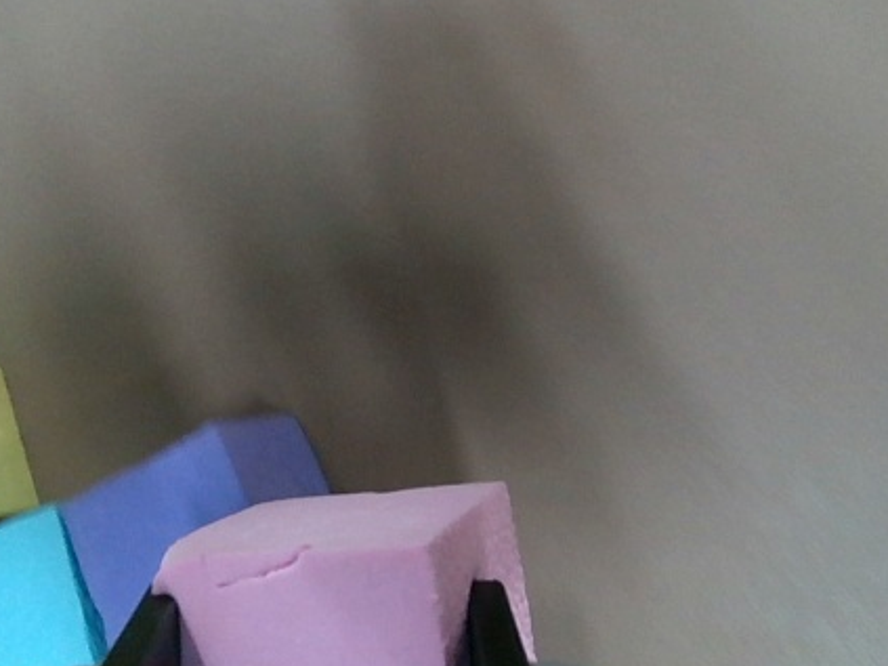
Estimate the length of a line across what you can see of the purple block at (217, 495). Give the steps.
Real size: about 7.7 cm
Endpoints: (84, 576), (307, 442)
Size in pixels = sqrt((307 - 84)^2 + (576 - 442)^2) = 260 px
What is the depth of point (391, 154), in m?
0.287
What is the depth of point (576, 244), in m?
0.264
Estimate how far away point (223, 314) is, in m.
0.300
